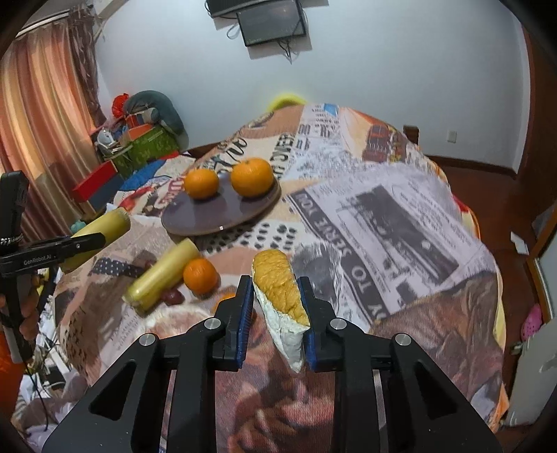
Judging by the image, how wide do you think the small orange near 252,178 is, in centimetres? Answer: 6.4 centimetres
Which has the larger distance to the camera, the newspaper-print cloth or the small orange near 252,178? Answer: the small orange
